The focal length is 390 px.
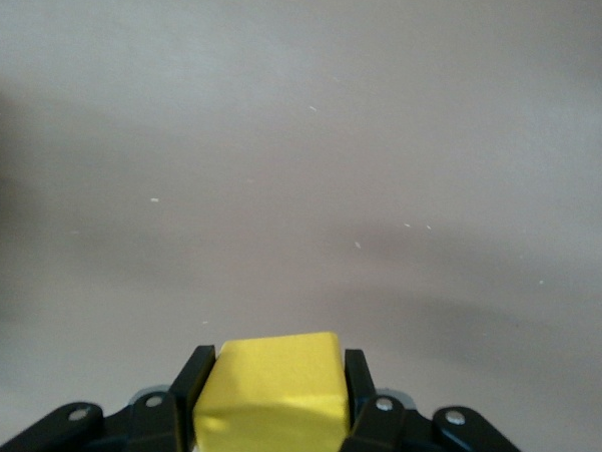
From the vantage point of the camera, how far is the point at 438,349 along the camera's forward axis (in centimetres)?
41.6

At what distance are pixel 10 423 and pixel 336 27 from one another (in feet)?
2.013

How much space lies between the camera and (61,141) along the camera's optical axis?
15.85 inches

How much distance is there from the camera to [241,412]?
0.402ft

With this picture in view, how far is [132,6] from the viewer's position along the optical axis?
363 mm

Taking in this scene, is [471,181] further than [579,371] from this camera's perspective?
No

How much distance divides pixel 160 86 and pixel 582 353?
513mm

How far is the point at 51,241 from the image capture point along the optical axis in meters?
0.432

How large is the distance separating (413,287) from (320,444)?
298 mm

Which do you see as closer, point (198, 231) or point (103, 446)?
point (103, 446)

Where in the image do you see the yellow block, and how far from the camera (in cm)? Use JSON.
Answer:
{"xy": [273, 399], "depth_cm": 12.5}

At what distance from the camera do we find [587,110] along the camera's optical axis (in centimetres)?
34.5

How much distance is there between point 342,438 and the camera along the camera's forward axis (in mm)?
126

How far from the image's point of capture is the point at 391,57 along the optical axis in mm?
351

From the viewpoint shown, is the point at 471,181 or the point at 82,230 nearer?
the point at 471,181

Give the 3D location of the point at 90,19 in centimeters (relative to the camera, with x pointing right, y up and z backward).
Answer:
(-20.0, 19.6, -37.0)

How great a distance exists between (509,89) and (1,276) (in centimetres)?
57.5

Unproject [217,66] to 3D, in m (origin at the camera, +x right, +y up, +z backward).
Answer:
(-0.079, 0.151, -0.369)
